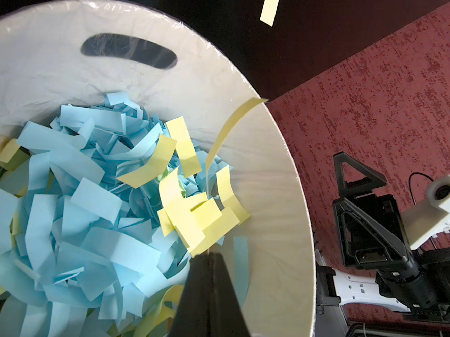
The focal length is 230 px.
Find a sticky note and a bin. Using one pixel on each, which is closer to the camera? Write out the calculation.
Sticky note: pixel (178, 130), depth: about 24.5 cm
Bin: pixel (62, 52), depth: about 16.1 cm
Comparison: 16.1 < 24.5
Closer to the camera: bin
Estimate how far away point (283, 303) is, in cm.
19.9
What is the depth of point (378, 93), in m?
0.667
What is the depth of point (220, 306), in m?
0.066
